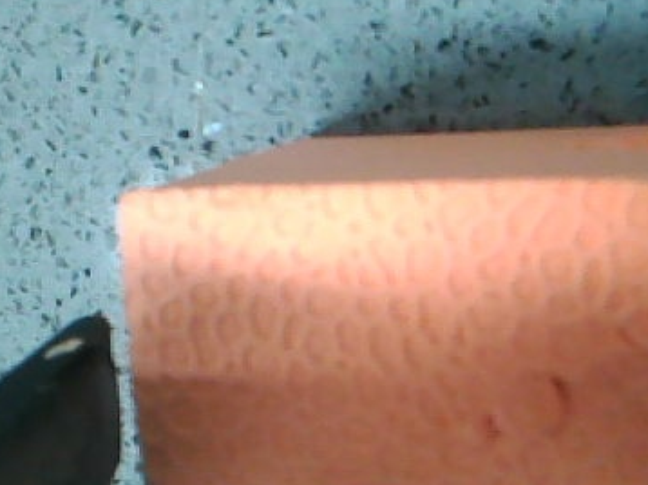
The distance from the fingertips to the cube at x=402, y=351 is 28 mm.
